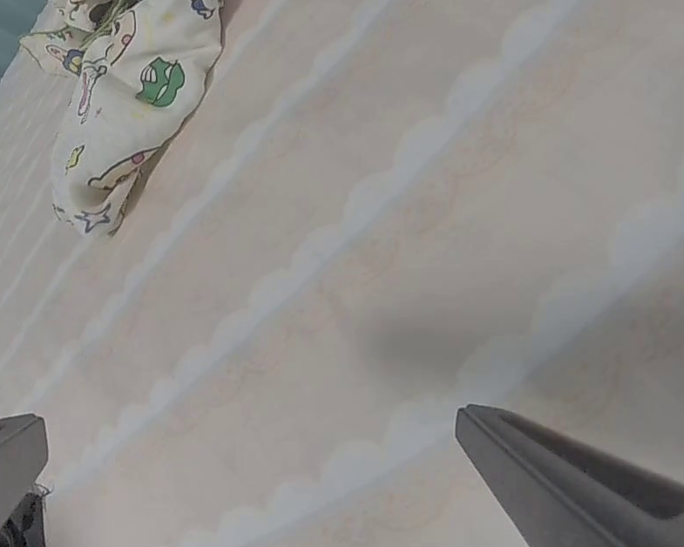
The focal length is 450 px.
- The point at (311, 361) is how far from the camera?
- 17.4 cm
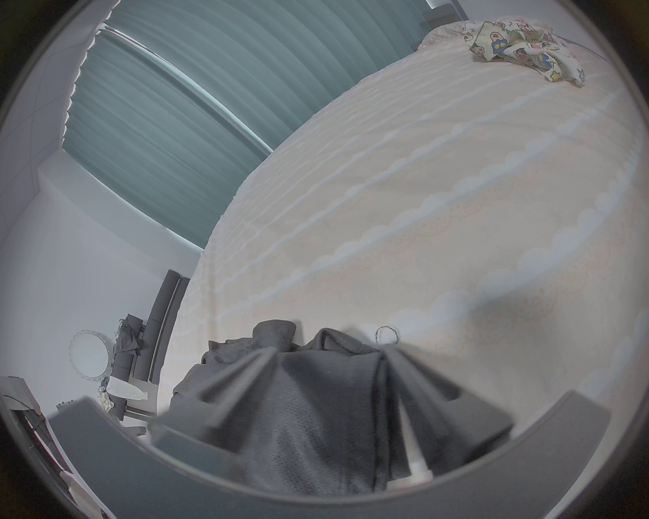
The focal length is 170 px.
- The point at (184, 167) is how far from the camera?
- 125.0 cm
